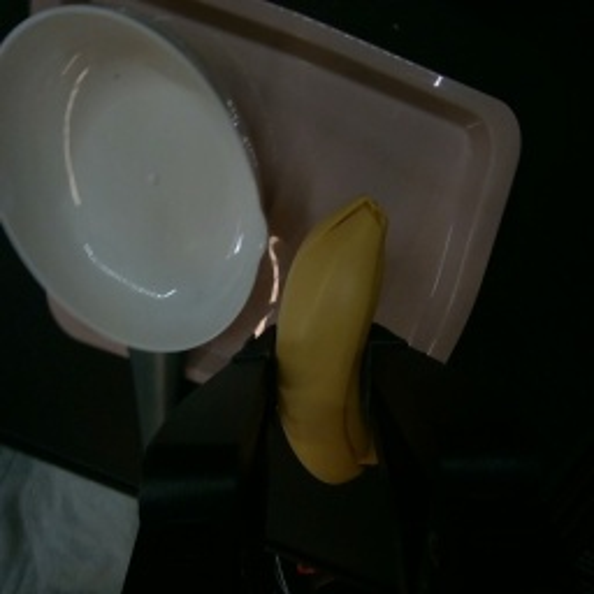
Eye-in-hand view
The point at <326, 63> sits 6.3 inches from the camera.
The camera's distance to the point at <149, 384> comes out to 7.9 inches.
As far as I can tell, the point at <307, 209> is 7.2 inches from the camera.
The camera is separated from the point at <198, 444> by 2.9 inches.
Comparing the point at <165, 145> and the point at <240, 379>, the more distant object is the point at <165, 145>.
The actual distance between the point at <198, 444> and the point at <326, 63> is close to 5.4 inches.
